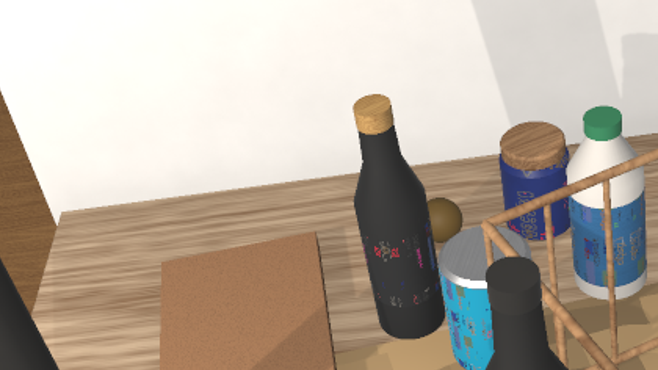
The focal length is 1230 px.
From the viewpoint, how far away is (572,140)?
1254 millimetres

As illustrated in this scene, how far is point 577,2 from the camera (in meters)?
1.16

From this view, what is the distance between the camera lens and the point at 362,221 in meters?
1.01

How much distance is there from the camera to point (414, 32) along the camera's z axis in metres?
1.18

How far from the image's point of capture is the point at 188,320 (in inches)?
44.17

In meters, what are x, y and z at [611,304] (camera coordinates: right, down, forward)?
(0.221, 0.094, 0.974)

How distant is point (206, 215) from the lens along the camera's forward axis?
4.180 ft

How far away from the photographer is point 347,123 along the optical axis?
1.25 metres

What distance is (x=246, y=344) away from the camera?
1085 millimetres

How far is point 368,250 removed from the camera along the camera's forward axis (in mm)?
1033
